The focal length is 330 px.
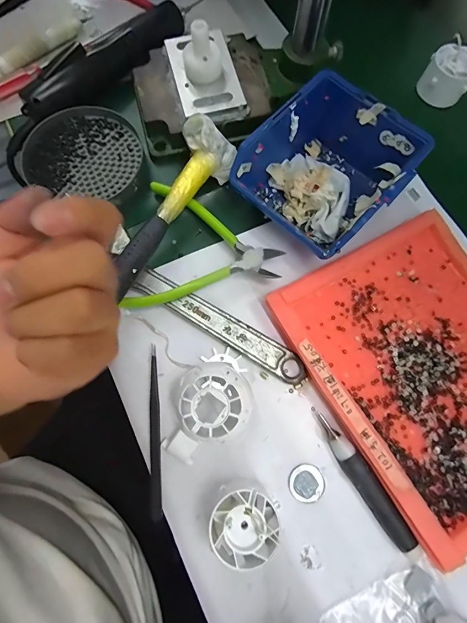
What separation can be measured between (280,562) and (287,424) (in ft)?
0.322

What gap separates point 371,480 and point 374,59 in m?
0.770

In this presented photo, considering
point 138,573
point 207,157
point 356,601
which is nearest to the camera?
point 356,601

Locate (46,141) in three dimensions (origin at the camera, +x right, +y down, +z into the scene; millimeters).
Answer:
(-188, -172, 332)

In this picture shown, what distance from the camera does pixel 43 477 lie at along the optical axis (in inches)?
14.90

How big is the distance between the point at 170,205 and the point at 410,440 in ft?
0.904

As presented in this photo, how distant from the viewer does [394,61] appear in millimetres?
644

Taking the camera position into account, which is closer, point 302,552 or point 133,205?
point 302,552

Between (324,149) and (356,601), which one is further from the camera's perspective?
(324,149)

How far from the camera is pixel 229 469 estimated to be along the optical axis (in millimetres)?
261

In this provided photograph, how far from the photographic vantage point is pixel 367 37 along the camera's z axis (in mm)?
640

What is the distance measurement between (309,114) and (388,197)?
0.117 metres

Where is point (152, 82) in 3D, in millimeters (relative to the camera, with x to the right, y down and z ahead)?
(-82, -232, 333)

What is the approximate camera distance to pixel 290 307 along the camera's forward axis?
10.96 inches

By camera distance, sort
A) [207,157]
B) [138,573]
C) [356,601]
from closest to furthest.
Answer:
[356,601] < [207,157] < [138,573]

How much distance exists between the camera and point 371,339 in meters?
0.282

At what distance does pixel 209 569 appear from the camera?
0.246 m

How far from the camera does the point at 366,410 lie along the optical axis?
262 mm

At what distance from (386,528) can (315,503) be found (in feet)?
0.173

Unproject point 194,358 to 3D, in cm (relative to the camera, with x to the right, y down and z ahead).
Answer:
(-3.4, 4.1, 28.8)

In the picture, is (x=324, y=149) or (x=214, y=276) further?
(x=324, y=149)

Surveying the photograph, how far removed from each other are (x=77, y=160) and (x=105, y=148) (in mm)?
30

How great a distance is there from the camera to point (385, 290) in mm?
296
